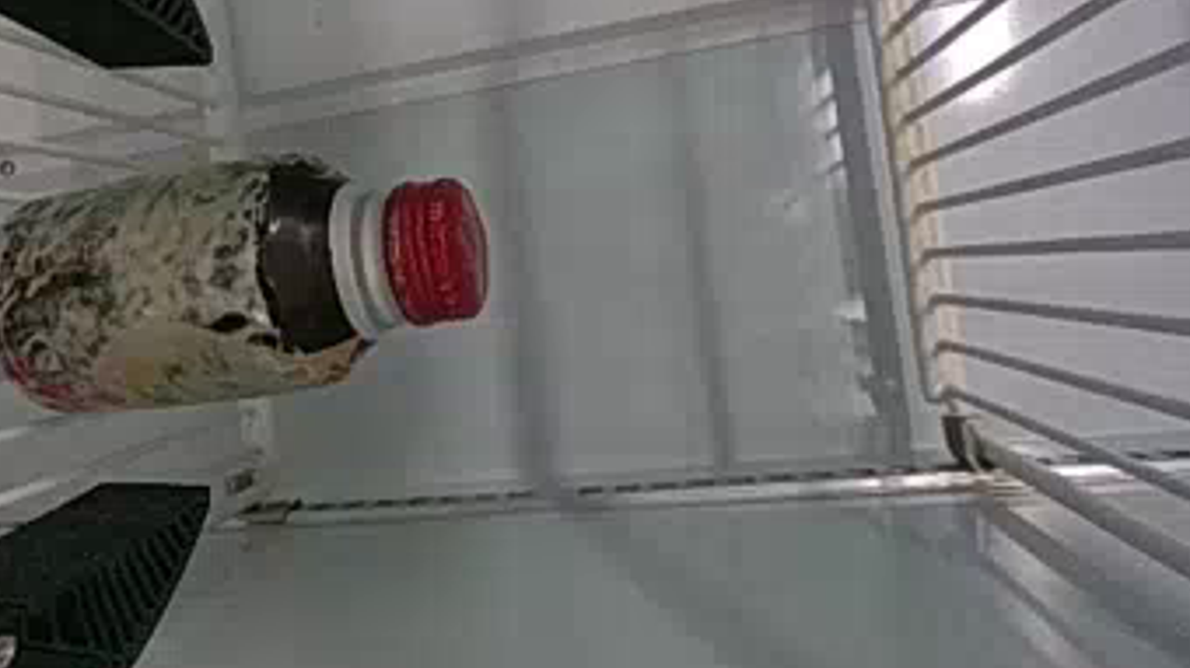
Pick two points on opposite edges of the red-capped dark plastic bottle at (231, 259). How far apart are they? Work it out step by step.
Actual size ≈ 5.9 cm
Opposite edges: (220, 167), (249, 396)
Apparent size = √((249 − 220)² + (396 − 167)²) = 231 px
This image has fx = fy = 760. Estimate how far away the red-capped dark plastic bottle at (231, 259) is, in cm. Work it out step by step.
Distance = focal length × actual size ÷ apparent size = 760 × 5.9 ÷ 231 = 19.4 cm
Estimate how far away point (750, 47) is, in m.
0.320
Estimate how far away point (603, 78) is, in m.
0.334
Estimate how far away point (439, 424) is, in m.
0.349
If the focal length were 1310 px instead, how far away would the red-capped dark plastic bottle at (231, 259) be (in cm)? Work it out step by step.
Distance = focal length × actual size ÷ apparent size = 1310 × 5.9 ÷ 231 = 33.5 cm
